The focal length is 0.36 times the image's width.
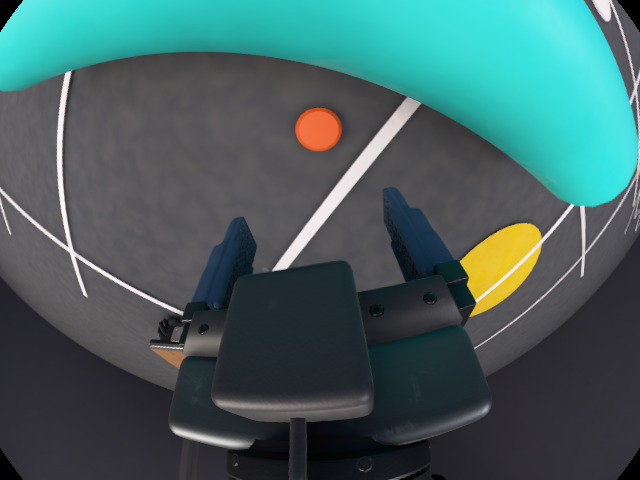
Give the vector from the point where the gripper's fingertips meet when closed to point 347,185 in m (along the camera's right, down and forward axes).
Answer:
(0.051, -0.079, 0.230)

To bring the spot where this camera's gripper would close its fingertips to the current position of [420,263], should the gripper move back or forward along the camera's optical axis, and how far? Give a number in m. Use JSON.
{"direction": "back", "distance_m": 0.067}

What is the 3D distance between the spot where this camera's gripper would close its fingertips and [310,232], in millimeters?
290

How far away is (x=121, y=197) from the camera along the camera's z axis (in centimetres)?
37.2

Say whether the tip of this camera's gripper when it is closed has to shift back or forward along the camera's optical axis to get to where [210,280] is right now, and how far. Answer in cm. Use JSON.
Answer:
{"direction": "back", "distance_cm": 5.2}

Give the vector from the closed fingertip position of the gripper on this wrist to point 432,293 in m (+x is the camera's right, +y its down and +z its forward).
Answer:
(0.039, 0.032, -0.091)

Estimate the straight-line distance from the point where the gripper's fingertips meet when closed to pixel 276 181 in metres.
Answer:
0.255

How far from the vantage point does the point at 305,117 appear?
305mm

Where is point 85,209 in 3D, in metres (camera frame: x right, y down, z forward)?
(-0.615, -0.080, 0.374)

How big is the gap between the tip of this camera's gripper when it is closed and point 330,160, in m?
0.242

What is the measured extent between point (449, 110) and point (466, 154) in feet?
0.798

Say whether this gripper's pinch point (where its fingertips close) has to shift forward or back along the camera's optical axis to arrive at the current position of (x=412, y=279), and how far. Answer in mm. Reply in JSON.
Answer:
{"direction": "back", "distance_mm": 47}

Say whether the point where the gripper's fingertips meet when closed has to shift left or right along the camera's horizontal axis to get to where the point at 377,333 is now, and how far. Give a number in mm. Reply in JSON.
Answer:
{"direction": "right", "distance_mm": 20}

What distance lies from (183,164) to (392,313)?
42.2 cm

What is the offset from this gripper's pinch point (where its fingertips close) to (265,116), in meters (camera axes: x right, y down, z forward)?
(-0.081, -0.177, 0.158)

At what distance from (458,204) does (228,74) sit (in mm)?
496

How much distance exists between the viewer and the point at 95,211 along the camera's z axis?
38.2cm

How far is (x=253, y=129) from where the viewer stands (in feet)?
1.071

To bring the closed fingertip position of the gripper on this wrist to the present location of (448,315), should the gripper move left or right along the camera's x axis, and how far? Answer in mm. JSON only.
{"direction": "right", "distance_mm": 42}

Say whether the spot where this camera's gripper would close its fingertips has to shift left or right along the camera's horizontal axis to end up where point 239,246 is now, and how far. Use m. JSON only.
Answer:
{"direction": "left", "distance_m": 0.045}
